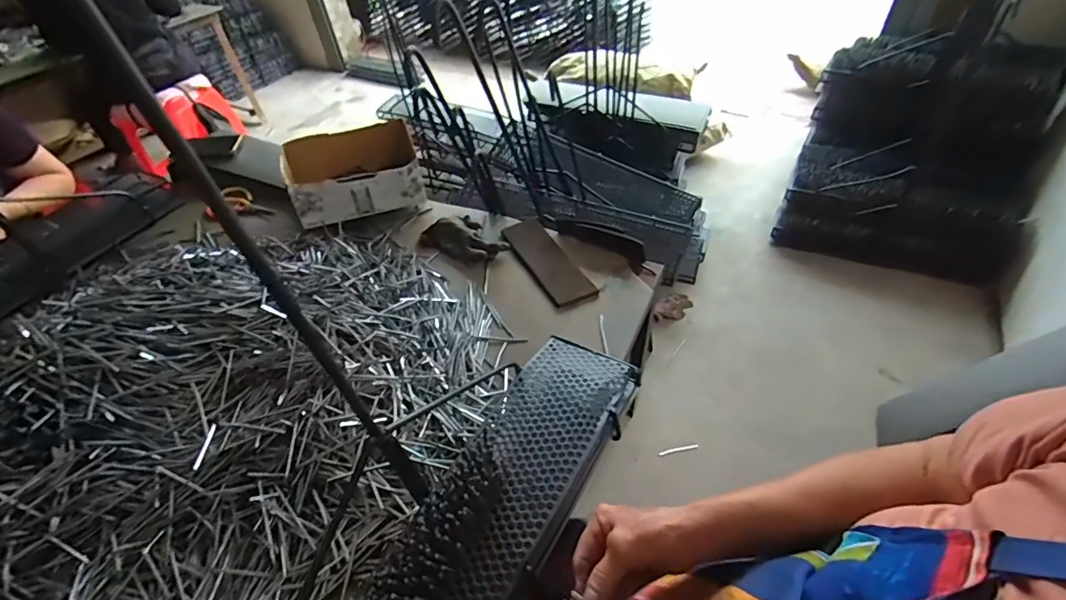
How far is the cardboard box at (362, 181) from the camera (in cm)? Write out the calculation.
Edge pixels: (286, 188), (418, 160)
Actual size ≈ 30.1 cm
Apparent size = √((418 - 286)² + (188 - 160)²) = 135 px
Focal length ≈ 470 px
Depth = focal length × actual size / apparent size = 470 × 30.1 / 135 = 104.8 cm
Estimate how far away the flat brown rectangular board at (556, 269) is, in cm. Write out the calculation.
Edge pixels: (513, 224), (581, 301)
Actual size ≈ 20.4 cm
Apparent size = √((581 - 513)² + (301 - 224)²) = 103 px
Depth = focal length × actual size / apparent size = 470 × 20.4 / 103 = 93.1 cm
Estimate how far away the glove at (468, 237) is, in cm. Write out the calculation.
Edge pixels: (434, 221), (506, 250)
Actual size ≈ 16.1 cm
Apparent size = √((506 - 434)² + (250 - 221)²) = 78 px
Depth = focal length × actual size / apparent size = 470 × 16.1 / 78 = 97.0 cm
